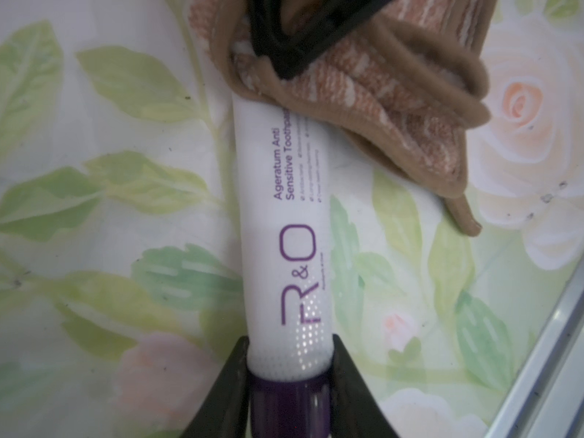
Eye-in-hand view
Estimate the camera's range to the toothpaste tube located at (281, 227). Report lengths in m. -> around 0.090 m
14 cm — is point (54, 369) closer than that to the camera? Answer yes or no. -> yes
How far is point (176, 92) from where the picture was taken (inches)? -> around 4.0 in
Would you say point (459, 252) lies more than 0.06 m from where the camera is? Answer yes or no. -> yes
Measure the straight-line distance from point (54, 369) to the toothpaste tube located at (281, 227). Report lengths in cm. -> around 9.1 cm
